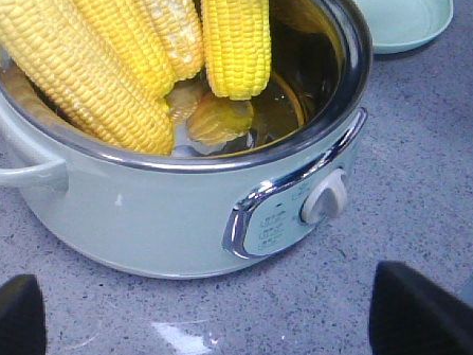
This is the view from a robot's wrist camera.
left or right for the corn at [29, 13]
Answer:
left
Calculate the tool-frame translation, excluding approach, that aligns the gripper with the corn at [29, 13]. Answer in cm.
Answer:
left 9.1 centimeters, up 4.7 centimeters
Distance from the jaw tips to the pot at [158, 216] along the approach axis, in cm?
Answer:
roughly 15.6 centimeters
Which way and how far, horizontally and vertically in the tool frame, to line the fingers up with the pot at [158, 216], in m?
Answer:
left 0.024 meters, down 0.057 meters
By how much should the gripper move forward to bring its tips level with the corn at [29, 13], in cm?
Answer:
roughly 19.1 centimeters
